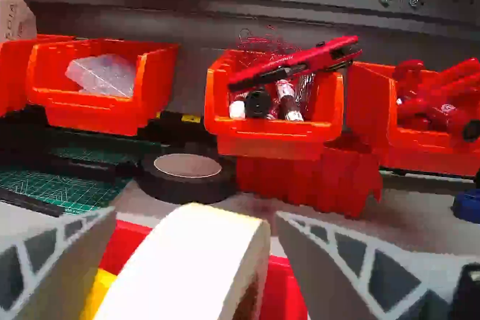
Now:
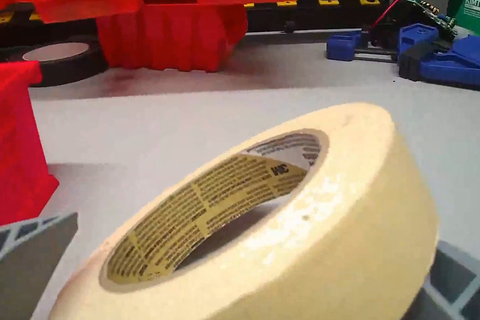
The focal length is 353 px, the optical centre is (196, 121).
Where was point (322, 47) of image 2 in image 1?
[447, 201]
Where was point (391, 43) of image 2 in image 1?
out of view
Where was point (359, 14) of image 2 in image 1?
hidden
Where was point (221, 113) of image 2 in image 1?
hidden
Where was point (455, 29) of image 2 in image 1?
out of view
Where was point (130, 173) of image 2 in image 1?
out of view
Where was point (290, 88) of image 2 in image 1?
[442, 253]
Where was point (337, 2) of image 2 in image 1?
hidden
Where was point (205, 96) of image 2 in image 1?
hidden
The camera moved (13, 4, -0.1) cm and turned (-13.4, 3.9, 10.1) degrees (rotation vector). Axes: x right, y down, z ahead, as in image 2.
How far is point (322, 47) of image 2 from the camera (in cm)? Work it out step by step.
In image 1: (447, 201)
Lens distortion: too large to triangulate
Depth ≈ 44.4 cm
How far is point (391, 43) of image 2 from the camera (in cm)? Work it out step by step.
In image 1: out of view, so can't triangulate
Depth ≈ 39.8 cm
